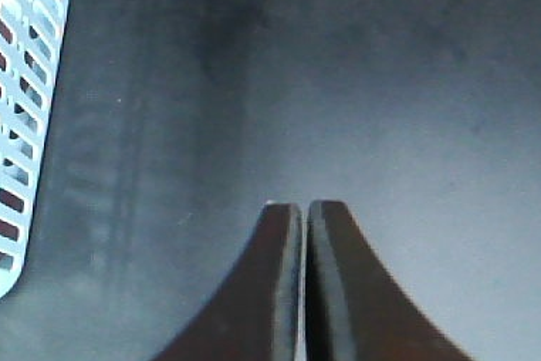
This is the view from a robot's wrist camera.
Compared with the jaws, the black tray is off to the right.
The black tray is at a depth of 45.9 centimetres.
